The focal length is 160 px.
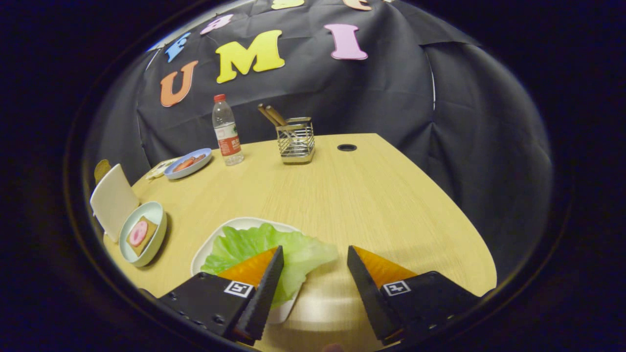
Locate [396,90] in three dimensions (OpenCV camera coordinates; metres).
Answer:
(0.362, -0.471, 0.542)

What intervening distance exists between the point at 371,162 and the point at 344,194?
14.4 centimetres

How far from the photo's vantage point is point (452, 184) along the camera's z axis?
0.512 m

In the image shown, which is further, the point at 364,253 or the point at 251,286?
the point at 364,253

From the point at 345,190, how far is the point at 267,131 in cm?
57.2

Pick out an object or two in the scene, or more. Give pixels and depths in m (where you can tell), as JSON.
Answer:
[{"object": "white tray", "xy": [204, 255]}, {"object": "blue plate", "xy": [188, 164]}, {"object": "pale wooden table", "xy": [342, 195], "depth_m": 0.250}, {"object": "water bottle", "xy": [227, 131]}, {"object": "wire holder", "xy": [295, 142]}, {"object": "leafy greens", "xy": [294, 249]}]

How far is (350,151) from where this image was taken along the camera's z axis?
0.416m

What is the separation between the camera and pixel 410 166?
0.315m

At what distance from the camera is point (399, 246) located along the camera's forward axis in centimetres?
15.0

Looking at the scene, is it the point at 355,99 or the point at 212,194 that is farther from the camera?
the point at 355,99

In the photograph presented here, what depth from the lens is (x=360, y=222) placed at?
196 mm

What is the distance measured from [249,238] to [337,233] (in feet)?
0.349

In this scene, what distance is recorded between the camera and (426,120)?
57.9cm

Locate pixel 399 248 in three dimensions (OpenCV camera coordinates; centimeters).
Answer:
(9.5, 9.2, 14.7)

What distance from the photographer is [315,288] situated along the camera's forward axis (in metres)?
0.118

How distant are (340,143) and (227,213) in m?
0.394

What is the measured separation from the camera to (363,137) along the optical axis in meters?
0.519

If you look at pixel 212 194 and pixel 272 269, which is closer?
pixel 272 269
